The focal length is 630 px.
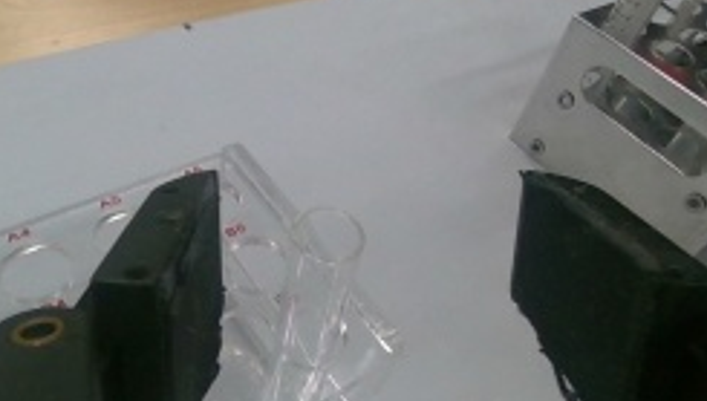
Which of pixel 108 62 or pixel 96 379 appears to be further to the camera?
pixel 108 62

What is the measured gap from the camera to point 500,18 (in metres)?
0.417

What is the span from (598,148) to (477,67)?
103 millimetres

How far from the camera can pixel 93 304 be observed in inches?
2.72

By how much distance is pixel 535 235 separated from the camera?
100 mm

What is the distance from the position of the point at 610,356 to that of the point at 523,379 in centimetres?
16.7

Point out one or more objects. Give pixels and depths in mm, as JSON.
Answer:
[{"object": "metal rack", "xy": [647, 131], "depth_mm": 279}]

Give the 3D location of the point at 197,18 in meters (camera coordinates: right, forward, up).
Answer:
(-0.098, 0.387, 0.114)

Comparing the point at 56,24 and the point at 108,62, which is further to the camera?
the point at 56,24

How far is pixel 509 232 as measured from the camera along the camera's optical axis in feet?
0.945

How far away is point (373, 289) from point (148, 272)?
0.610 ft

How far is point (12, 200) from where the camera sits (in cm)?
24.1

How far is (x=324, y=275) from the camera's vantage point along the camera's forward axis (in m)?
0.134

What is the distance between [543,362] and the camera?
0.244m

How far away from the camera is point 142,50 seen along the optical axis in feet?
1.052

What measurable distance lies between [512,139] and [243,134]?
13.9 cm

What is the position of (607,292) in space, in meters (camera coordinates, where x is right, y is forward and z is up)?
(0.032, 0.081, -0.012)

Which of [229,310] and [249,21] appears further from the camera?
[249,21]
